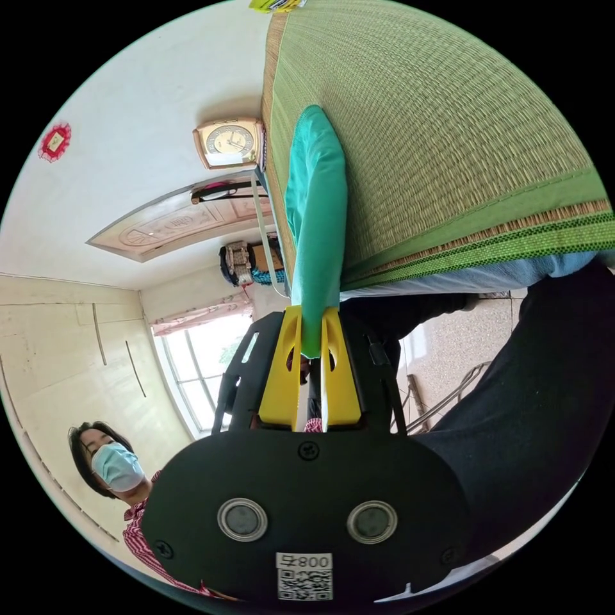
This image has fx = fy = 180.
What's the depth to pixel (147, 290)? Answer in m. 2.496 meters
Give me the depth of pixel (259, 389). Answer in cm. 6.8 centimeters
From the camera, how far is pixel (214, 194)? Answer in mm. 1047 millimeters
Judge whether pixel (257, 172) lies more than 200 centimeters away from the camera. no
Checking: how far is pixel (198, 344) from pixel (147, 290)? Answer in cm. 142.4 centimeters
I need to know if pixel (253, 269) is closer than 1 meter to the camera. no
